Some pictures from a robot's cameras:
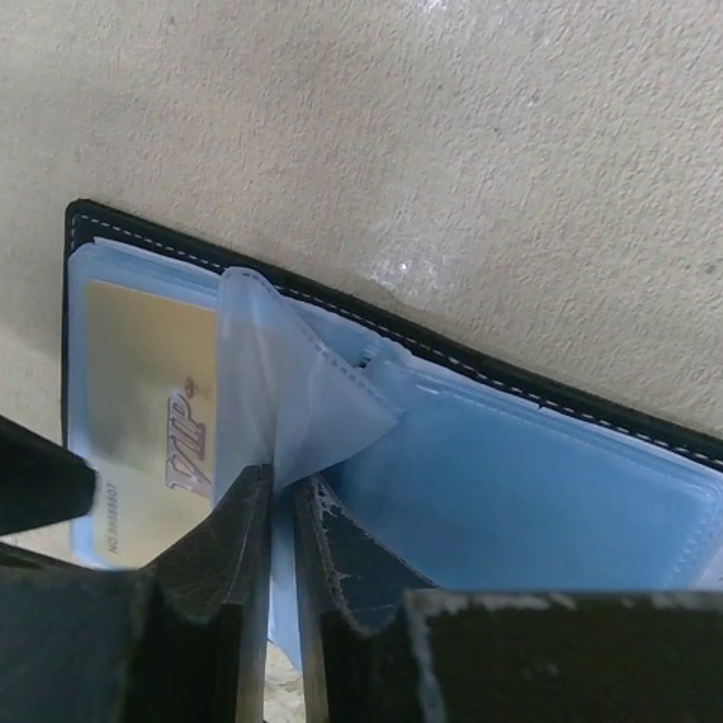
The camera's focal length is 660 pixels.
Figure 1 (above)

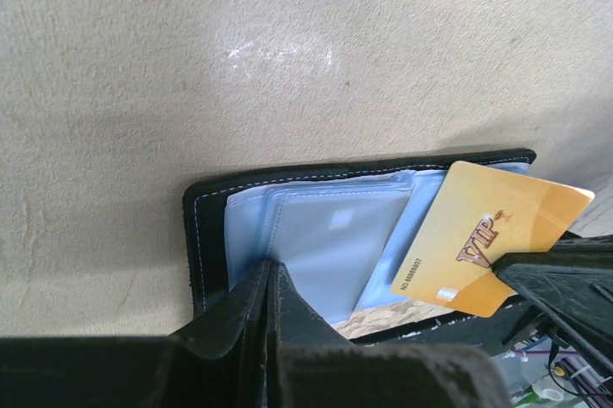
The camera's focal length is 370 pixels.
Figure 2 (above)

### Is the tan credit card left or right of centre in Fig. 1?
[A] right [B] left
B

